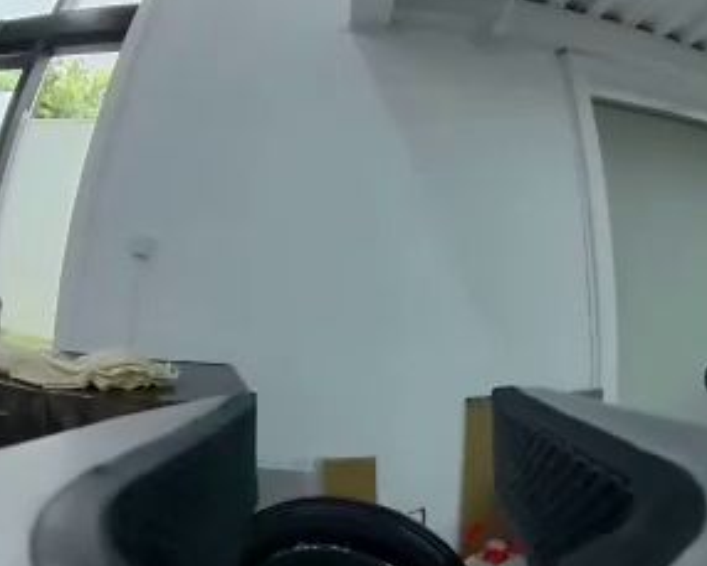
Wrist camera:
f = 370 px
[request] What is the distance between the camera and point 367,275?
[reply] Looks like 1464 mm.
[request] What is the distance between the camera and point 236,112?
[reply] Looks like 1489 mm.
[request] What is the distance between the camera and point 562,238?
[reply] Looks like 1501 mm.
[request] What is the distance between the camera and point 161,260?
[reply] Looks like 1446 mm.
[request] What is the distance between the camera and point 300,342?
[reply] Looks like 1443 mm.
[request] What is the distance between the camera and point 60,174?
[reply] Looks like 1771 mm.
